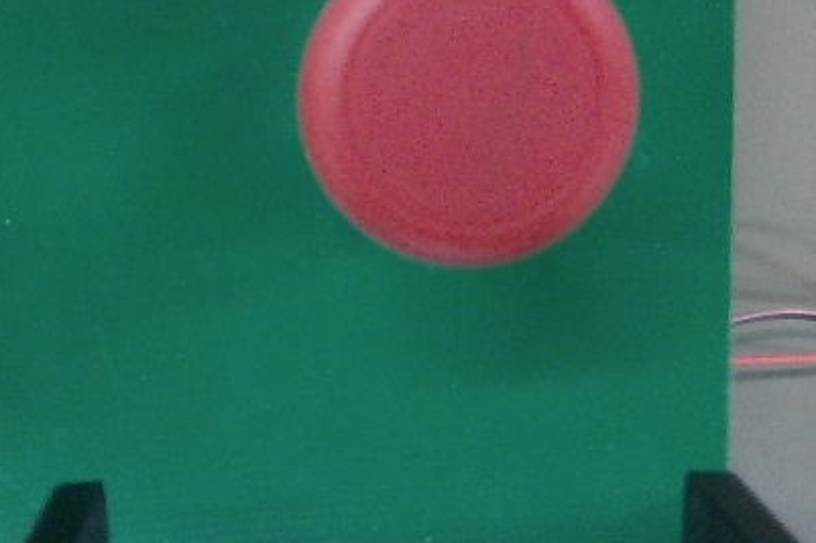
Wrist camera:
Within 0.03 metres, is the end effector aimed at the red button at (471, 94)? (Y/N) -> N
